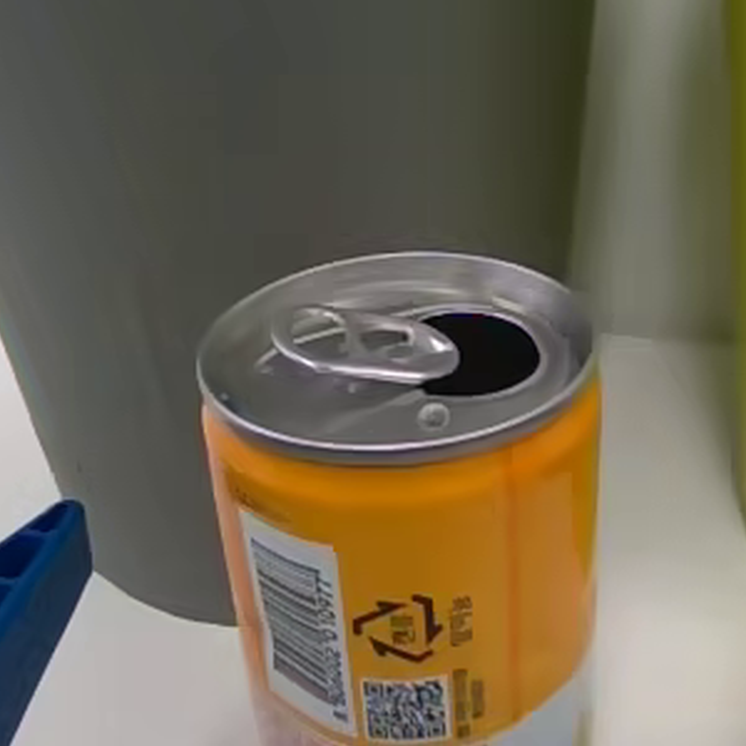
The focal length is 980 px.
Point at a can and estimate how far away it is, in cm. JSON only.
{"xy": [409, 508], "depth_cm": 11.0}
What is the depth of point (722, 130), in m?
0.362
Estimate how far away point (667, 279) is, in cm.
39.3
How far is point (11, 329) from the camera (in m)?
0.249
